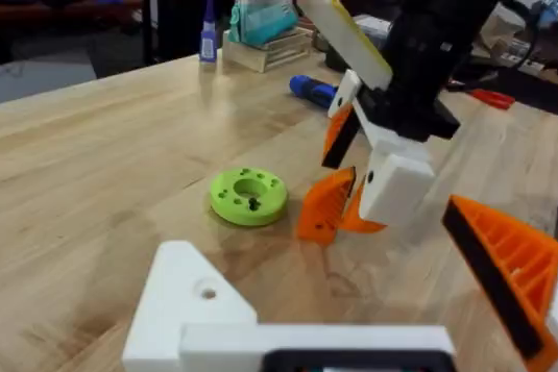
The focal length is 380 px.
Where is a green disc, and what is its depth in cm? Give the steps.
Pixel: (248, 209)
Opposite edges: (211, 196), (287, 196)
Size in pixels = 287 - 211 = 76 px
True size ≈ 8.4 cm
Depth = focal length · true size / size in pixels = 380 · 8.4 / 76 = 42.0 cm
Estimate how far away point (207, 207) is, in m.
0.425
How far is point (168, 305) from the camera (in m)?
0.107
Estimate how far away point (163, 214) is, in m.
0.407
